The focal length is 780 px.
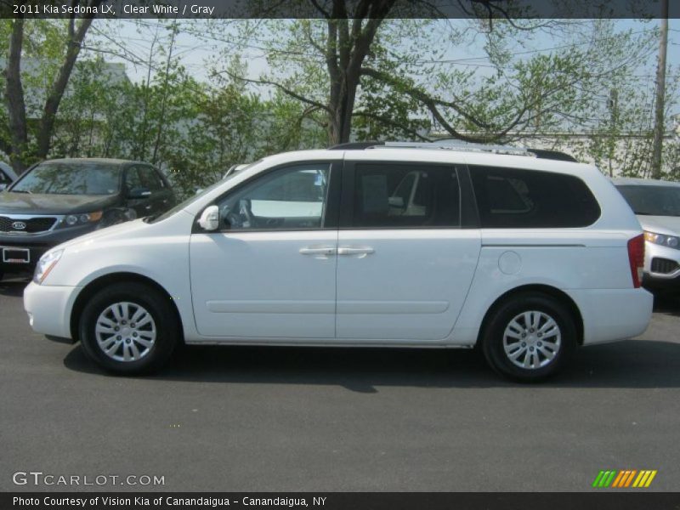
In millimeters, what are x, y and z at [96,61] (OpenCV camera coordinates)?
(-5191, -4122, 16625)

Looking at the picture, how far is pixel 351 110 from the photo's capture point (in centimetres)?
1759

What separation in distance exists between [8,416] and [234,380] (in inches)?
66.0

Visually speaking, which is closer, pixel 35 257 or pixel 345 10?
pixel 35 257

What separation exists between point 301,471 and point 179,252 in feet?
7.33

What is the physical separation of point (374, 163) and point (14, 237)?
5213 mm

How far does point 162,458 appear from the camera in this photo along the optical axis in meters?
4.44

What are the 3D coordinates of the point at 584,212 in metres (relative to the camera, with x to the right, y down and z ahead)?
(1.91, -0.34, 6.11)

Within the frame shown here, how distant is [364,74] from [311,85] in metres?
1.23

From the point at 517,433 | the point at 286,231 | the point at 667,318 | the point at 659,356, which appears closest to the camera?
the point at 517,433

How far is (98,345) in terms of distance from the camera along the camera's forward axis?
236 inches

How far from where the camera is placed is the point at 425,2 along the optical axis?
16766 millimetres

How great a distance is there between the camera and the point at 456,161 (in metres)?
6.15

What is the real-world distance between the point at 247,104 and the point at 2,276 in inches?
328

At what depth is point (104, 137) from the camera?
16.8m

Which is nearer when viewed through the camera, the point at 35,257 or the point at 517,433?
the point at 517,433

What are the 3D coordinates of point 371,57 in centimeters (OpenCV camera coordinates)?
(69, -442, 1744)

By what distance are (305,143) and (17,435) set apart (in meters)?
14.3

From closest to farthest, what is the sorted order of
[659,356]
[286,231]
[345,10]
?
[286,231]
[659,356]
[345,10]

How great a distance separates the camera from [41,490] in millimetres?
3994

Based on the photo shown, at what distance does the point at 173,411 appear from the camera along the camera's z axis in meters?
5.27

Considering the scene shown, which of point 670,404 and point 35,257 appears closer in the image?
point 670,404

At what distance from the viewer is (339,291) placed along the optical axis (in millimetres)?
5895
